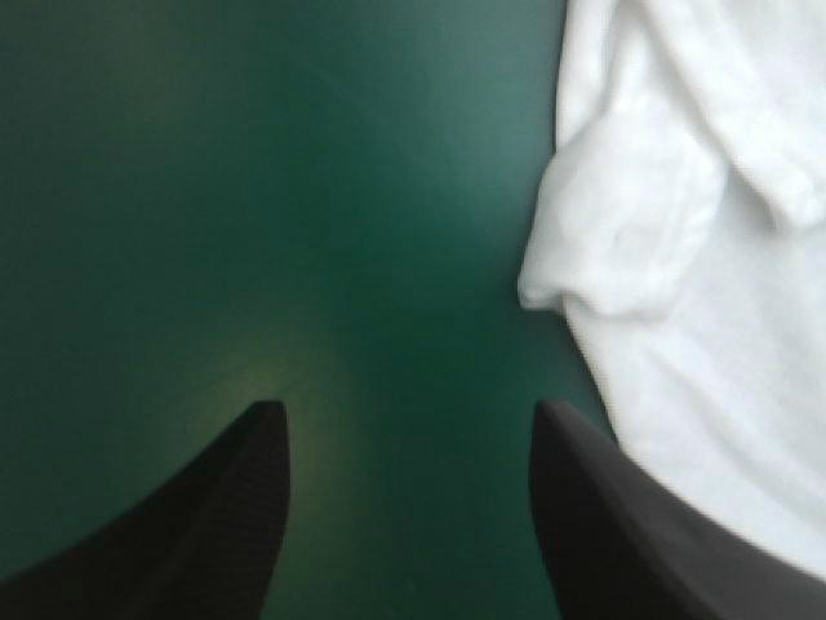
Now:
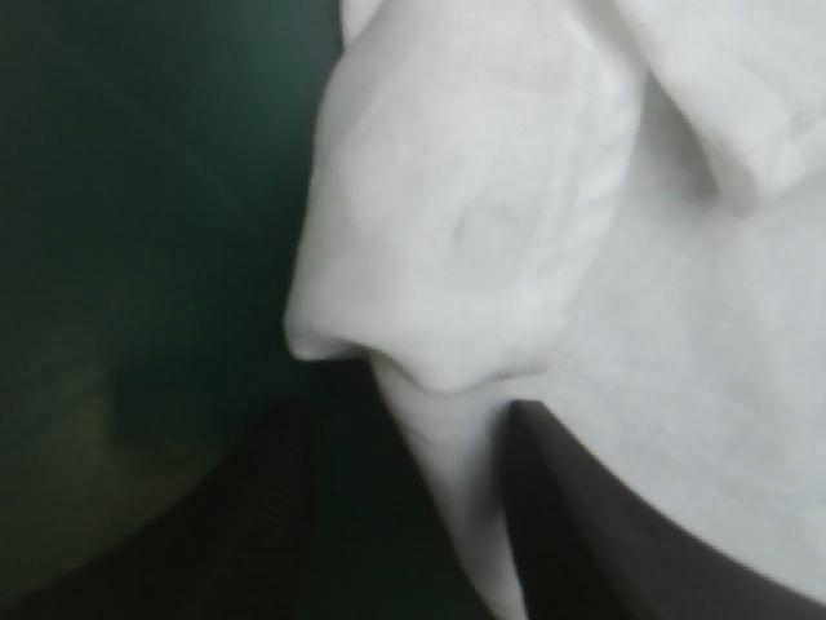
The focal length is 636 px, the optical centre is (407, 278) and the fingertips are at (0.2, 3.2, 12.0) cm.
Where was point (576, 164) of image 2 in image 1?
[684, 206]
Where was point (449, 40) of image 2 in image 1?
[616, 149]
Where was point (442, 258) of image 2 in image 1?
[606, 251]
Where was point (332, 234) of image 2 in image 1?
[550, 238]
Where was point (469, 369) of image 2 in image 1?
[619, 305]
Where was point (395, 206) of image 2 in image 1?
[584, 226]
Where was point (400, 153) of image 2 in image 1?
[587, 200]
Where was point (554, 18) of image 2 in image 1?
[673, 134]
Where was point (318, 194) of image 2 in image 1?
[541, 220]
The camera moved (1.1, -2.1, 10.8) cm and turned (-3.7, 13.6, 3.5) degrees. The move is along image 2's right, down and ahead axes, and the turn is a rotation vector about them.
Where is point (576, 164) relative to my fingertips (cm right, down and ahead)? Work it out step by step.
Match in image 1: (684, 206)
Lens distortion: too large to triangulate
Depth by eye ≈ 10.8 cm
Right of the camera = (x - centre x) · depth / focal length = (576 - 407) · 10.8 / 636 = 2.9 cm
Down from the camera = (y - centre y) · depth / focal length = (164 - 278) · 10.8 / 636 = -1.9 cm
From the fingertips = (right, down, depth) - fingertips = (2.9, -1.9, 10.8) - (0.2, 3.2, 12.0) = (2.7, -5.1, -1.2) cm
Between the fingers? no
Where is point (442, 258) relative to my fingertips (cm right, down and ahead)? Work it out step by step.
Match in image 1: (606, 251)
Lens distortion: small
Without the rotation = (606, 251) rotated by (3.7, -13.6, -3.5) degrees = (446, 204)
Shift in y = 204 - 258 = -54 px
Pixels from centre = 204 - 278 = -74 px
Depth = (focal length · move down - pixels from centre · move ahead) / shift = (636 · (-2.1) - (-74) · 10.8) / (-54) = (-1335.6 - (-799.2)) / (-54) = -536.4 / (-54) = 9.9 cm
Right of the camera = (x - centre x) · depth / focal length = (442 - 407) · 9.9 / 636 = 0.5 cm
Down from the camera = (y - centre y) · depth / focal length = (258 - 278) · 9.9 / 636 = -0.3 cm
From the fingertips = (right, down, depth) - fingertips = (0.5, -0.3, 9.9) - (0.2, 3.2, 12.0) = (0.3, -3.5, -2.1) cm
Between the fingers? no
